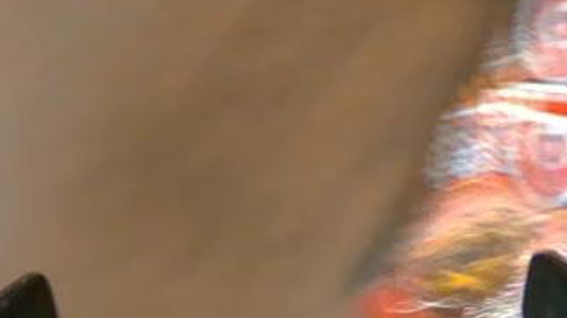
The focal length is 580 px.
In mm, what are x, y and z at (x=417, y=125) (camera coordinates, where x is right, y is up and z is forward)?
(45, 11, 195)

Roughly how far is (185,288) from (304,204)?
7.1cm

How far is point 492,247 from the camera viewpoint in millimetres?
181

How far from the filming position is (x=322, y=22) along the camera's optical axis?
202 mm

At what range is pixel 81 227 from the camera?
275 millimetres

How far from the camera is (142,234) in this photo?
0.258 metres

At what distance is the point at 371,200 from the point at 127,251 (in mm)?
118

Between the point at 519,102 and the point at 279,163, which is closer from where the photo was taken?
the point at 519,102

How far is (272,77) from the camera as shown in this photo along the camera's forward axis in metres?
0.215

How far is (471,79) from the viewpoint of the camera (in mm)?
180

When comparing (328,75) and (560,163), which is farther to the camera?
(328,75)

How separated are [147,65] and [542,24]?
0.152 metres

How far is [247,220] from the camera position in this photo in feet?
0.763

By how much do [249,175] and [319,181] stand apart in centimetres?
2.9

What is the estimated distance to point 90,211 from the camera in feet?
0.887

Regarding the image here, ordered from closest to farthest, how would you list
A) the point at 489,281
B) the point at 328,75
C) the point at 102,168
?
the point at 489,281, the point at 328,75, the point at 102,168

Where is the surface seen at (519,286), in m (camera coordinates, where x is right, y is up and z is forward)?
(0.070, -0.038, 0.178)

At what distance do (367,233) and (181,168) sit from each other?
3.22 inches

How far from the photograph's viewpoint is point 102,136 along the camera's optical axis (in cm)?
25.8

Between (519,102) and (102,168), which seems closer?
(519,102)

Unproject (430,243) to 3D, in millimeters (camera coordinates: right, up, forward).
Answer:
(48, -27, 194)

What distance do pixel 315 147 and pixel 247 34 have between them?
0.162 feet

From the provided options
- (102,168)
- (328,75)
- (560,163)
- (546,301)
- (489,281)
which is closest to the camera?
(546,301)
